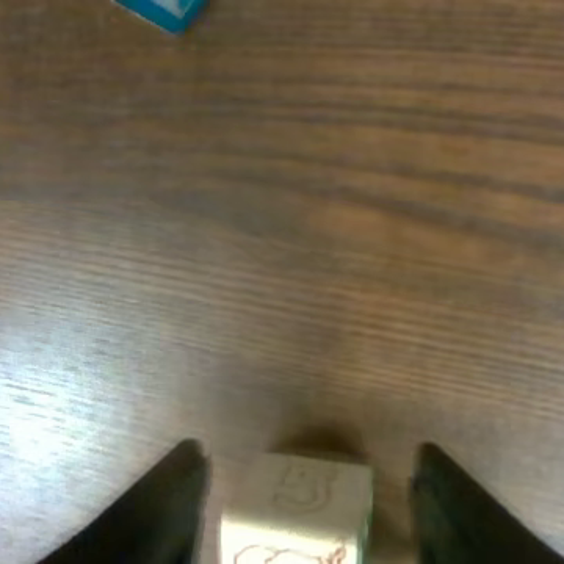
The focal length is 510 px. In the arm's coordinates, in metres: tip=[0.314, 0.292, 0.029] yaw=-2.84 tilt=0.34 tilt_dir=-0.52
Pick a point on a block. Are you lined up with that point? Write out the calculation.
Block: at (298, 511)
Going straight down, the gripper lands at: (340, 390)
Offset right in the image ≈ -0.003 m
Offset up in the image ≈ -0.018 m
Image right, in the arm's axes = (cos(yaw), sin(yaw)) = (cos(-2.84), sin(-2.84)) = (-0.955, -0.297)
Image up, in the arm's axes = (-sin(yaw), cos(yaw)) = (0.297, -0.955)
Move = offset right · image right + offset up · image up = -0.003 · (-0.955, -0.297) + (-0.018) · (0.297, -0.955) = (-0.002, 0.018) m
Goal = tip + move = (0.314, 0.292) + (-0.002, 0.018) = (0.312, 0.310) m
Length of the move = √((-0.002)² + 0.018²) = 0.018 m
Lined up (within 0.02 m)? 0.018 < 0.02, so yes
